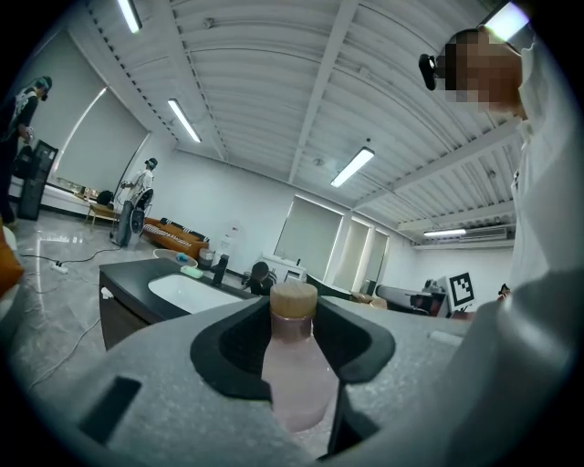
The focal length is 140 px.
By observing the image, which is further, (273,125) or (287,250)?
(287,250)

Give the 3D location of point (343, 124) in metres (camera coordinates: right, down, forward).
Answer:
(0.722, -1.511, 1.606)

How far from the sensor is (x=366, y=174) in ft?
8.078

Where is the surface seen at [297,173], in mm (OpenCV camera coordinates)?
(136, -1455, 3357)

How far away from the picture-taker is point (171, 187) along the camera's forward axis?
3.199 metres

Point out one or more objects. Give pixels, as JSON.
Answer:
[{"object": "pale pink bottle", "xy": [295, 365]}]

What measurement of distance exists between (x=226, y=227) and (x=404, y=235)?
5565mm

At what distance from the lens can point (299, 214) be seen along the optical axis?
12.573ft

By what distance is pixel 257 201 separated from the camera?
11.901 ft

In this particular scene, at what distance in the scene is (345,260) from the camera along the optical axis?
12.972 feet

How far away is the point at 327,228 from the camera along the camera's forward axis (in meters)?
3.934

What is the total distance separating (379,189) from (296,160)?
1929 millimetres

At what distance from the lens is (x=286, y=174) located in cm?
354.3

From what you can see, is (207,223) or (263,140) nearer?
(263,140)

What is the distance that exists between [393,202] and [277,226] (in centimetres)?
305.5

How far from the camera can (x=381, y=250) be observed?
4.204m

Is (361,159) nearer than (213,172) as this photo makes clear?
Yes

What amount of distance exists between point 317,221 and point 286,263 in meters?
1.545
